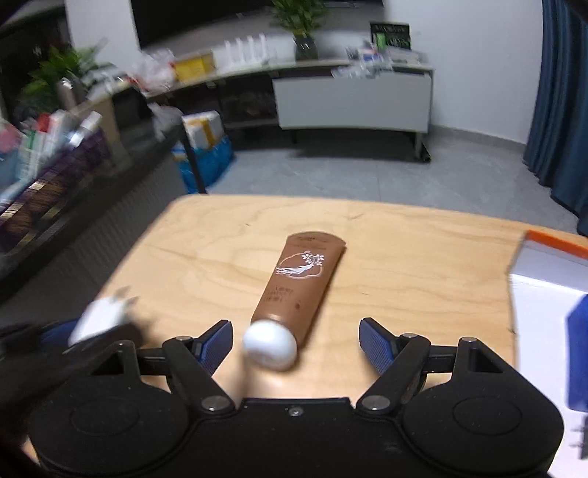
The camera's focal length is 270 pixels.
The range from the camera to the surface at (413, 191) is 37.7 inches.
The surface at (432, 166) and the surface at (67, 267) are 51.3 inches apart.
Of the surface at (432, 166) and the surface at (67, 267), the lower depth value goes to the surface at (67, 267).
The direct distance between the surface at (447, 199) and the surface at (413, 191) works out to 5.4 inches.
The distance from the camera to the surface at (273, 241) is 9.9 inches.
